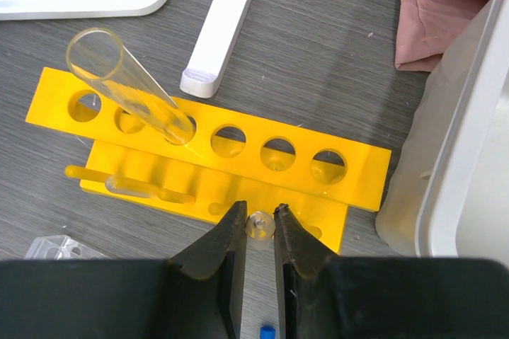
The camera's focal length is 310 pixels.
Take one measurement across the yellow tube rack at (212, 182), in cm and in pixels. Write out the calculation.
True span ≈ 22.7 cm
Opposite edges: (26, 119), (379, 204)
Apparent span = √((379 − 26)² + (204 − 119)²) = 363 px
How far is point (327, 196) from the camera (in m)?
0.185
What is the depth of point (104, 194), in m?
0.268
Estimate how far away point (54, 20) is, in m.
0.300
